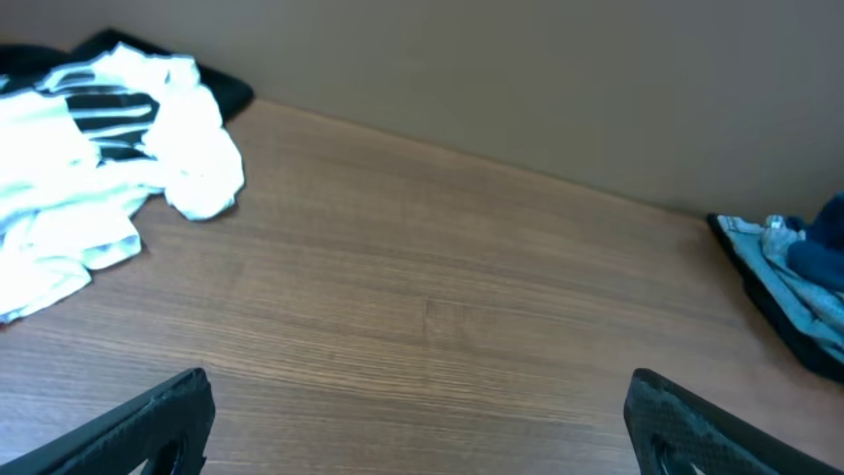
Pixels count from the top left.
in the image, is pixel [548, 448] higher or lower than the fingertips lower
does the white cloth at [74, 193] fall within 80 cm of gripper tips yep
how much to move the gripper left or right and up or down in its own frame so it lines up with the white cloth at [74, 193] 27.4 cm to the left / 4.3 cm down
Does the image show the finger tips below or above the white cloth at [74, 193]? below
